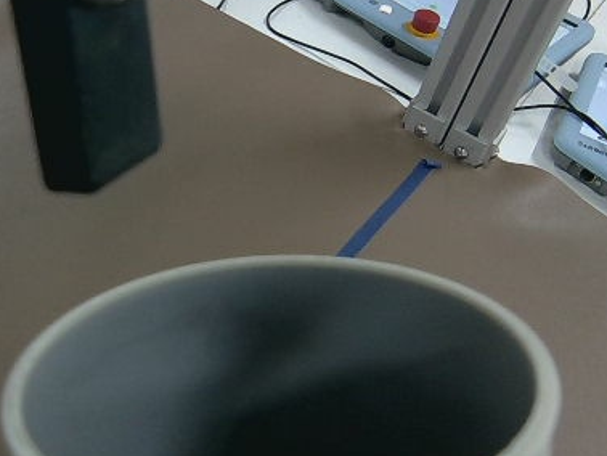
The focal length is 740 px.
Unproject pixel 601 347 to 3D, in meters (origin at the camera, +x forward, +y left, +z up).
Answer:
(0.469, -0.176, -0.071)

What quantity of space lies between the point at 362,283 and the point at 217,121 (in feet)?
1.319

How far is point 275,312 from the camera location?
155 millimetres

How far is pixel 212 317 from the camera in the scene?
0.154 metres

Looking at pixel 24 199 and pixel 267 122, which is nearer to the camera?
pixel 24 199

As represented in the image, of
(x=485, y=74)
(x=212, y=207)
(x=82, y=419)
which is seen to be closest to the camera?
(x=82, y=419)

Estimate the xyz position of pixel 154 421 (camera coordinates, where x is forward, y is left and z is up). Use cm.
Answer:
(15.1, 3.0, -3.9)

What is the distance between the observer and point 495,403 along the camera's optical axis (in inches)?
5.43

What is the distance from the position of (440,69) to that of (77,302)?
0.294 m

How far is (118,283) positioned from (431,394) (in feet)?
0.979

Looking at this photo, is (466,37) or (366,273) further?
(466,37)

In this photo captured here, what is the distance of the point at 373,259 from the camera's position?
47.4 cm

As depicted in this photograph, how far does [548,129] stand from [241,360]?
0.700m

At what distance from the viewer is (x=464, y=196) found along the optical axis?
53.6 cm

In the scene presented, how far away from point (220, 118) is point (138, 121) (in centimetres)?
36.5

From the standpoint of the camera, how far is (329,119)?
564 millimetres

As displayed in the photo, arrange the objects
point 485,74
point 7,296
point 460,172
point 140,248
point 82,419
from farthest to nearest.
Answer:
point 460,172 → point 485,74 → point 140,248 → point 7,296 → point 82,419

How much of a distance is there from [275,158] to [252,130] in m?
0.031

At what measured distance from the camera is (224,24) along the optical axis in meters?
0.623

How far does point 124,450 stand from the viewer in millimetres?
145

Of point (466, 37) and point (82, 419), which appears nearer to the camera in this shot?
point (82, 419)

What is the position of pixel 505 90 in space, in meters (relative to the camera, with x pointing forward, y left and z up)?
(0.513, -0.135, 0.093)

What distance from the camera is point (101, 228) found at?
0.439m
